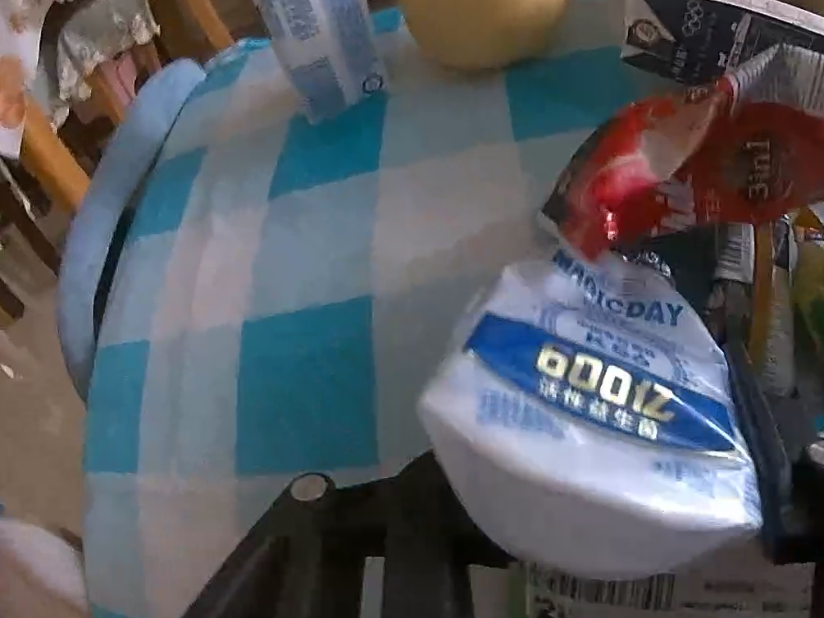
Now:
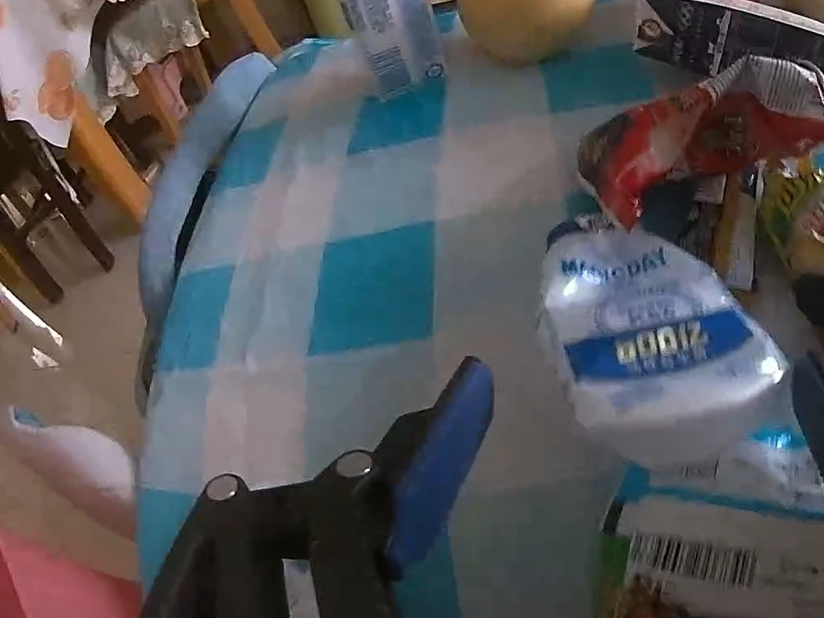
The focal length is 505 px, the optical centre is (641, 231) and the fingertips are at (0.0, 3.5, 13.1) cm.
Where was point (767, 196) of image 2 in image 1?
[803, 272]
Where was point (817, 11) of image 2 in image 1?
out of view
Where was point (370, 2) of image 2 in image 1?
[288, 1]
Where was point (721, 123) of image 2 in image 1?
[743, 150]
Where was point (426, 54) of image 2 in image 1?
[362, 64]
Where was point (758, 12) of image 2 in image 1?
[779, 15]
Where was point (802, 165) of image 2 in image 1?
out of view
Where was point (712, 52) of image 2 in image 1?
[724, 65]
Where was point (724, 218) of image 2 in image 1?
[757, 305]
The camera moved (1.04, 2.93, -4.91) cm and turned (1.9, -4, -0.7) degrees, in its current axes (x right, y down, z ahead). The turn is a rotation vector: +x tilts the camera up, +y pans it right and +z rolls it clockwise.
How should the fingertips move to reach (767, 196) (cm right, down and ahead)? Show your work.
Match in image 1: (803, 272)
Lens distortion: small
Corrected for the turn = (803, 272) rotated by (-1.9, 4, 0.7) degrees = (843, 292)
Parallax in y = 292 − 196 = 96 px
Pixels from centre = 292 − 231 = 61 px
Depth = (focal length × move down − pixels from centre × move ahead) ÷ parallax = (505 × 2.93 − 61 × (-4.91)) ÷ 96 = (1479.65 − (-299.51)) ÷ 96 = 1779.16 ÷ 96 = 18.5 cm
Right of the camera = (x − centre x) × depth ÷ focal length = (767 − 641) × 18.5 ÷ 505 = 4.6 cm
Down from the camera = (y − centre y) × depth ÷ focal length = (196 − 231) × 18.5 ÷ 505 = -1.3 cm
From the fingertips = (right, down, depth) − fingertips = (4.6, -1.3, 18.5) − (0.0, 3.5, 13.1) = (4.6, -4.8, 5.4) cm
Between the fingers? no
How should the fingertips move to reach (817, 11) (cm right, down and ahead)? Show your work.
Match in image 1: out of view, so can't triangulate
Depth by eye ≈ 29.2 cm
Right of the camera ≈ 11.4 cm
Down from the camera ≈ -14.4 cm
From the fingertips = (right, down, depth) − fingertips = (11.4, -14.4, 29.2) − (0.0, 3.5, 13.1) = (11.4, -17.9, 16.1) cm
Between the fingers? no
